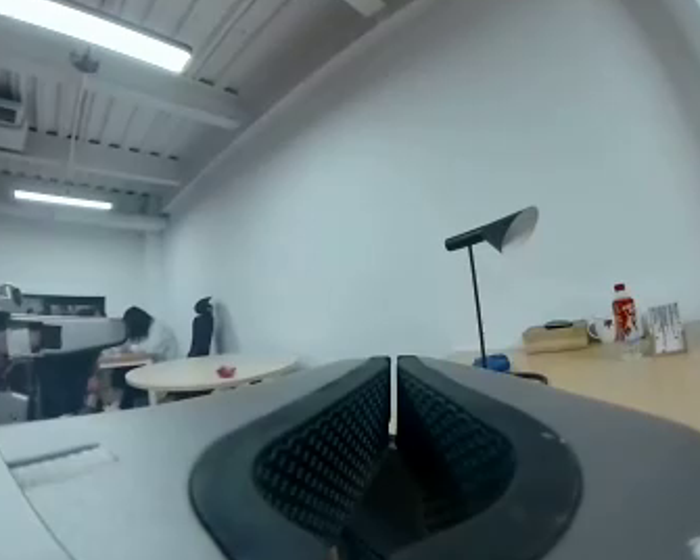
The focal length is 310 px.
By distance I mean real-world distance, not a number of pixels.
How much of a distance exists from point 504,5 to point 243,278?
2.783 m

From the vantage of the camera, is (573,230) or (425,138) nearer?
(573,230)

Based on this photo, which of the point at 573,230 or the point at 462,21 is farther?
the point at 462,21

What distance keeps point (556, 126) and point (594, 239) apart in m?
0.492

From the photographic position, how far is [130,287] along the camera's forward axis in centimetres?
470.9

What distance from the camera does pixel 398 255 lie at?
163.8cm

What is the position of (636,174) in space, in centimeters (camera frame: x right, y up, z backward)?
(105.3, 33.5, -83.0)

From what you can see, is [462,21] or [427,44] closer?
[462,21]

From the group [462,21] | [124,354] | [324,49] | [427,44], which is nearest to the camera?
[462,21]

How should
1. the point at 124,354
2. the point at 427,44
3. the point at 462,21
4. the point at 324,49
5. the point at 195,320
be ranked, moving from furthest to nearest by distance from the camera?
1. the point at 195,320
2. the point at 124,354
3. the point at 324,49
4. the point at 427,44
5. the point at 462,21

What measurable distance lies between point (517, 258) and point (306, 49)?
6.858ft

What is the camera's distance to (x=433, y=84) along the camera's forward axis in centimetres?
137.2

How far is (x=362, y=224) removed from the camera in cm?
179.2

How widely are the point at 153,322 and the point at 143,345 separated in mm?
255

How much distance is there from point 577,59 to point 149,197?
5.961 m

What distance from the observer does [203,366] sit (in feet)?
6.120

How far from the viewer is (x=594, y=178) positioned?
37.15 inches

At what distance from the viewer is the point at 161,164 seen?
361.9 centimetres

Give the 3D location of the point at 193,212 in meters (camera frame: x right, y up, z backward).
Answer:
(-1.947, 0.761, -3.689)

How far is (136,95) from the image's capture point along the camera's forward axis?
2033 mm

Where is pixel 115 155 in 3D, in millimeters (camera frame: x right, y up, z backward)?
(-2873, 1318, -3214)

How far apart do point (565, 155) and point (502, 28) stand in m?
0.727

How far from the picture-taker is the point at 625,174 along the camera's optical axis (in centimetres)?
85.8
